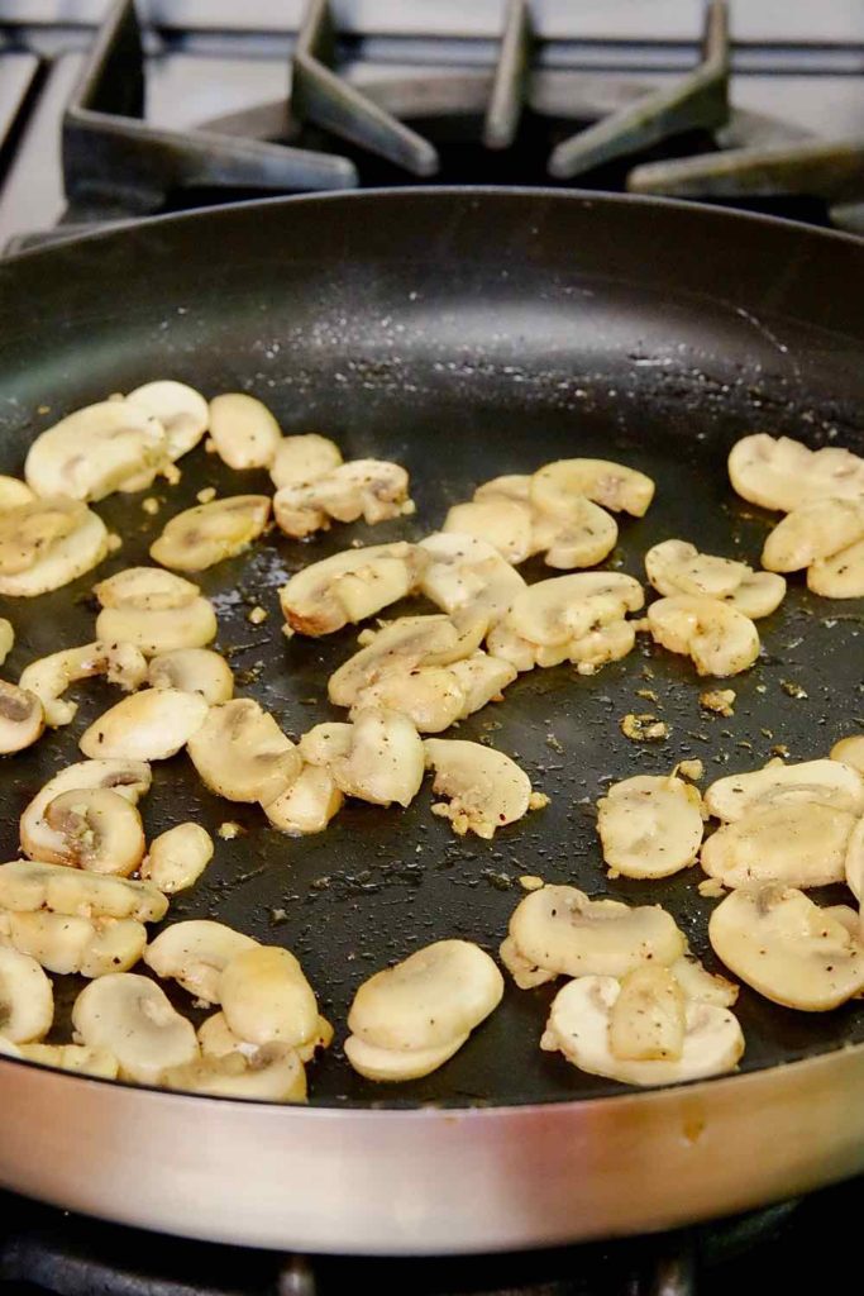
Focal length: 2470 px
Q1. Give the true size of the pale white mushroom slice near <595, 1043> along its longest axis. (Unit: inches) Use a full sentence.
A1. Taking its longest dimension, the pale white mushroom slice near <595, 1043> measures about 1.6 in.

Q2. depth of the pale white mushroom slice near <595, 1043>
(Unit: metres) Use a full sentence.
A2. From the viewpoint of this photo, the pale white mushroom slice near <595, 1043> is 0.520 m away.

